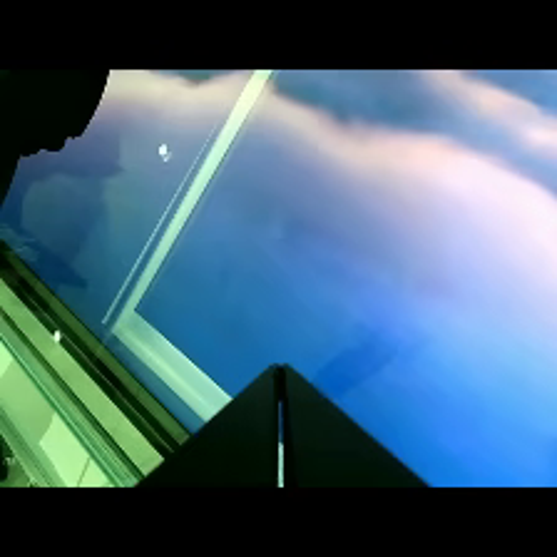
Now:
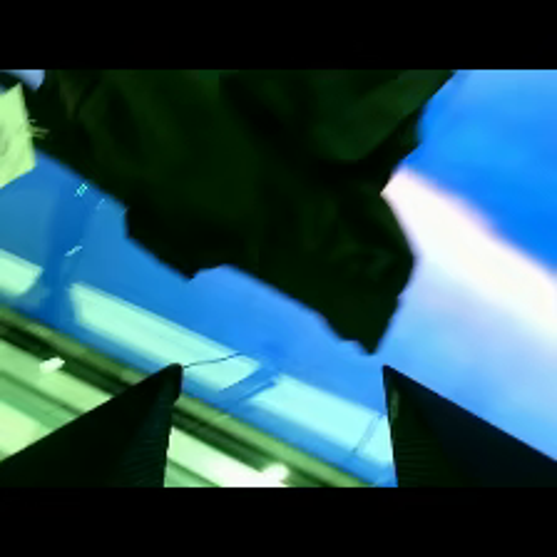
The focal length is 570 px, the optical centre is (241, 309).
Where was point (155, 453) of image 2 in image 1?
on the gripper
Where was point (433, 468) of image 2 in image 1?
on the gripper
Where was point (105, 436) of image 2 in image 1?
on the gripper
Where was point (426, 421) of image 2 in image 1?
on the gripper
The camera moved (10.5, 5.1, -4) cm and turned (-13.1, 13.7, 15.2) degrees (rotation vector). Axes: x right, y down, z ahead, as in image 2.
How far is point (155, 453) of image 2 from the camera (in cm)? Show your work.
Match in image 1: it moves with the camera, so can't triangulate
Estimated depth ≈ 14.9 cm
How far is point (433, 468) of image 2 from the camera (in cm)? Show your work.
Match in image 1: it moves with the camera, so can't triangulate
Estimated depth ≈ 13.6 cm
